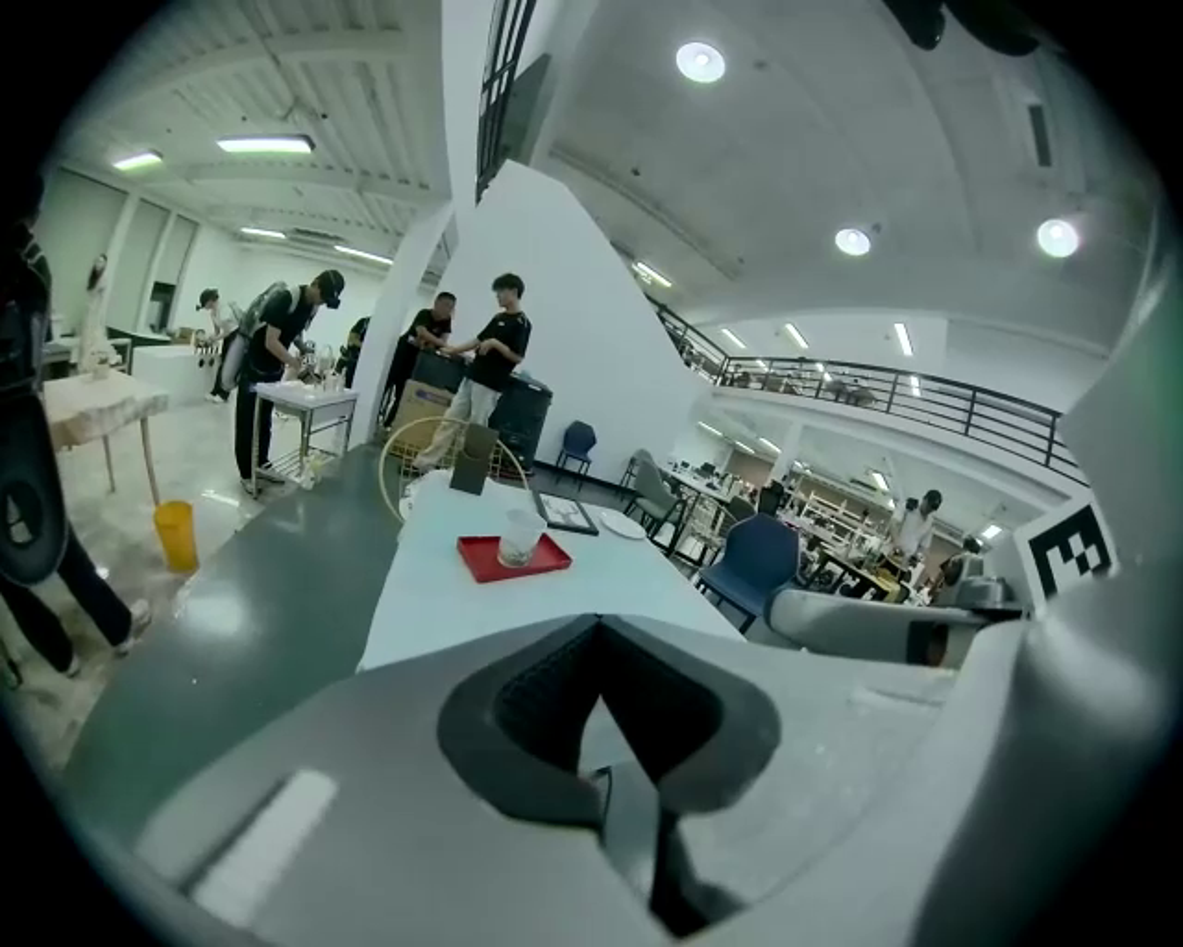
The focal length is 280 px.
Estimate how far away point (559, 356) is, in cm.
325.5
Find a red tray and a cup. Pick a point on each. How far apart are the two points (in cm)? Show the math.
Red tray: pixel (477, 550), depth: about 45.8 cm
Cup: pixel (524, 528), depth: about 42.3 cm
Gap across the image: about 10.6 cm
Depth gap = 45.8 - 42.3 = 3.5 cm
Distance = sqrt(gap across the image^2 + depth gap^2) = sqrt(10.6^2 + 3.5^2) = 11.2 cm
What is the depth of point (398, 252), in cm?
172.2
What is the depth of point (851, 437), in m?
3.44
